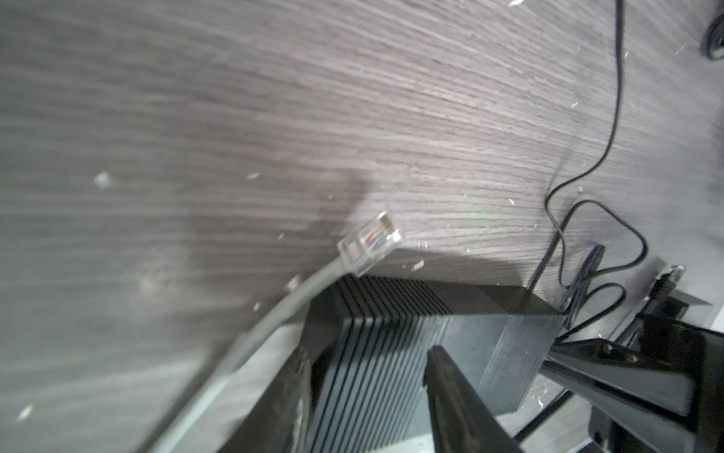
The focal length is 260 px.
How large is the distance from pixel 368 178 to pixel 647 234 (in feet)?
0.922

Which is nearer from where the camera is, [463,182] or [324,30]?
[324,30]

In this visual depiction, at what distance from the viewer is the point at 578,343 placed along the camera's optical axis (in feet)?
0.662

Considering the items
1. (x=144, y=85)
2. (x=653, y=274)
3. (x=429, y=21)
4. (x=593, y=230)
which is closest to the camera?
(x=144, y=85)

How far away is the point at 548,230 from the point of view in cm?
16.3

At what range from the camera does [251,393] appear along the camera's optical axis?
0.115 metres

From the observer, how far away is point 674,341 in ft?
0.556

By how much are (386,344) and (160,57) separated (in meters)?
0.105

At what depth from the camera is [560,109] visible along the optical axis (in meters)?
0.131

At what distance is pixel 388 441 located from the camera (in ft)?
0.379

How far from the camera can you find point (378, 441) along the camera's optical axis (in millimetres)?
113

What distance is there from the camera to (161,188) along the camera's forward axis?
77 millimetres

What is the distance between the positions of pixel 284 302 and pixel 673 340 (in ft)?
0.800

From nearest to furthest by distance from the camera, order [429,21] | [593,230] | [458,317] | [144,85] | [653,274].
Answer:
[144,85] < [429,21] < [458,317] < [593,230] < [653,274]

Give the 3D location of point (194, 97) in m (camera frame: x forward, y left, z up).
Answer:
(0.072, 0.046, 0.033)

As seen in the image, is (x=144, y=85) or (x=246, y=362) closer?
(x=144, y=85)

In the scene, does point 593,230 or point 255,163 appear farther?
point 593,230

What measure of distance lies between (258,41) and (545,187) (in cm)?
15.6

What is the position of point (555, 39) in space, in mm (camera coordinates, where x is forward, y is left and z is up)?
(114, -88, 79)

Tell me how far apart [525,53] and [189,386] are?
7.32 inches

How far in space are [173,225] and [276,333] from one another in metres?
0.055

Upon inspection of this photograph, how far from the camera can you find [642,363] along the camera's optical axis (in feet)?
0.544

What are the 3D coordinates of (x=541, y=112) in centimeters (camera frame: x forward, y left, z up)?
(12.6, -8.9, 5.3)
